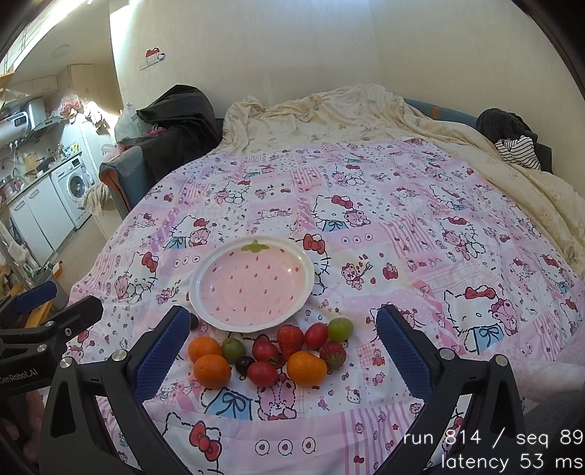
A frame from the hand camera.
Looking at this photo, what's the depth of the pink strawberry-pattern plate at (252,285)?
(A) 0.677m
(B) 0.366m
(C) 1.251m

(B)

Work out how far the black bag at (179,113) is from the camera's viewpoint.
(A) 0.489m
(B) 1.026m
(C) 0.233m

(B)

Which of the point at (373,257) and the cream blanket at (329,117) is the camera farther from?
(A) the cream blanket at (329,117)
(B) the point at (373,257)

(A)

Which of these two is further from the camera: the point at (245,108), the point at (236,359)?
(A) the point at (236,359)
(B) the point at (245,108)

(B)

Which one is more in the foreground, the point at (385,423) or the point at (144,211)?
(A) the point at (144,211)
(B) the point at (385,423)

(B)

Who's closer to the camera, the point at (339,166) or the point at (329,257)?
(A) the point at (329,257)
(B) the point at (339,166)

(A)

